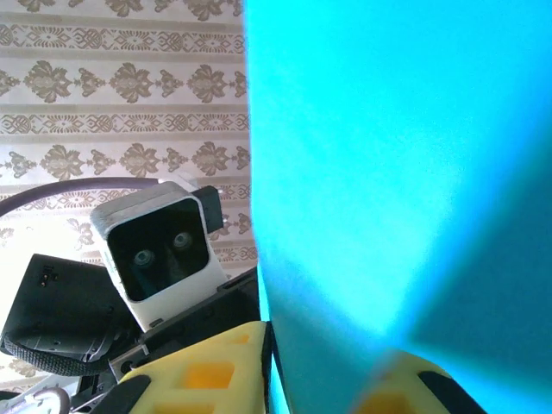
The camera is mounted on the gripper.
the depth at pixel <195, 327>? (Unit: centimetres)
Depth: 16.1 centimetres.
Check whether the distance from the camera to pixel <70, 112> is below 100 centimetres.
yep
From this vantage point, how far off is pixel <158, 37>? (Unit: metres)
I'd estimate 0.584 metres.
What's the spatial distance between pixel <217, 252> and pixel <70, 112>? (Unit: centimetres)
Just about 37.9 centimetres.
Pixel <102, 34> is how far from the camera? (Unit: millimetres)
Pixel <102, 34> sits about 565 millimetres away.
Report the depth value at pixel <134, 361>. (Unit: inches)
Looks like 6.0 inches.
